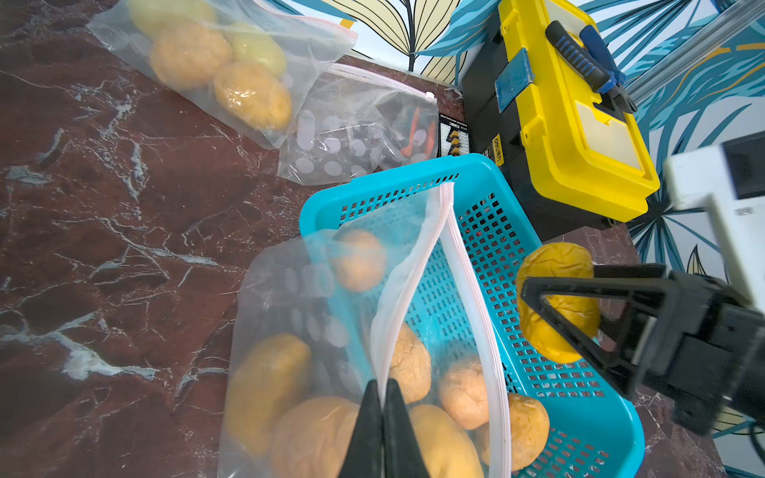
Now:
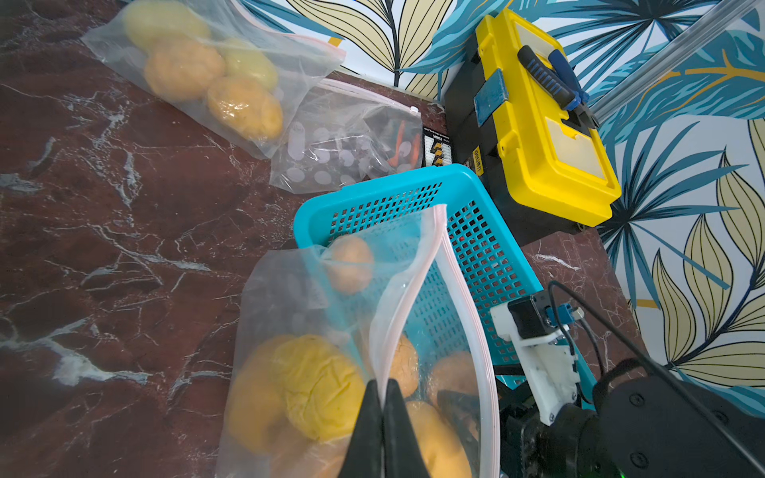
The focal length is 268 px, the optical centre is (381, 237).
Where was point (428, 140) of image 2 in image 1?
[444, 128]
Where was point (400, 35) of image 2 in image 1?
[415, 14]
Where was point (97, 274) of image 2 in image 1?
[105, 268]
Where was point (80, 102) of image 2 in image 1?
[87, 92]
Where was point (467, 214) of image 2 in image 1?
[485, 207]
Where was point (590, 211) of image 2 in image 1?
[623, 205]
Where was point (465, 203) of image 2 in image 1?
[483, 196]
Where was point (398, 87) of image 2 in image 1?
[413, 72]
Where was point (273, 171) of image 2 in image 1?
[281, 161]
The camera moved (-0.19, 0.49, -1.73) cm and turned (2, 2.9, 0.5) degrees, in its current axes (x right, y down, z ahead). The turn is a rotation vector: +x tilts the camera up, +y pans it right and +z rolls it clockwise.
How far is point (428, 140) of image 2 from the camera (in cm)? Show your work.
In image 1: (444, 128)
Lens distortion: small
With the camera's turn undone = (444, 128) rotated by (-2, -2.9, -0.5) degrees = (428, 139)
Shift in y = 139 - 140 = -1 px, too small to triangulate
Estimated depth ≈ 50.5 cm
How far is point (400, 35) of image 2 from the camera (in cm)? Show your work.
In image 1: (415, 14)
Lens distortion: small, but non-square pixels can throw off triangulation
Estimated depth ≈ 50.0 cm
